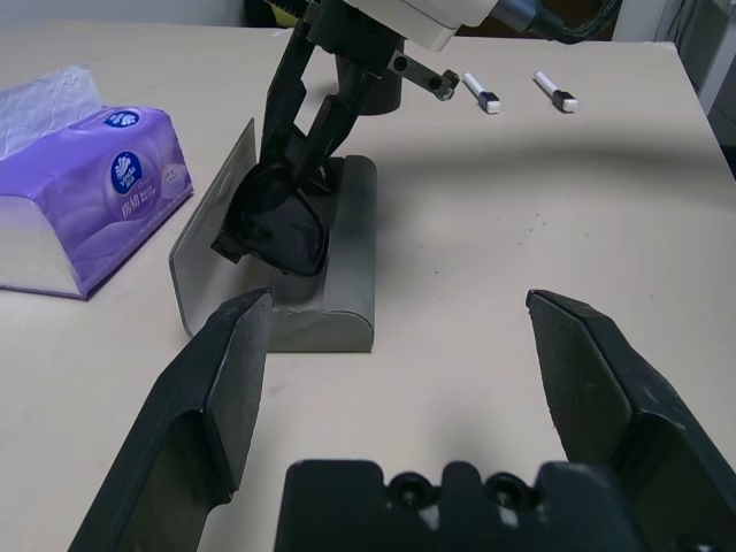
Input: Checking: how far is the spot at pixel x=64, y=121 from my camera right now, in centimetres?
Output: About 26.6 cm
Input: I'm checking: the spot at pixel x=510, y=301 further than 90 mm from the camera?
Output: Yes
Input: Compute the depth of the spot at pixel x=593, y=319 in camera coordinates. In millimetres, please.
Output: About 99 mm
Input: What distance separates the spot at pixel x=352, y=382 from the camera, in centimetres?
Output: About 19.3 cm
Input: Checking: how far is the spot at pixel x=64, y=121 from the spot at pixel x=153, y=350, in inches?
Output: About 6.2 in
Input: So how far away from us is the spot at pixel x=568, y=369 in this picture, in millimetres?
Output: About 102 mm
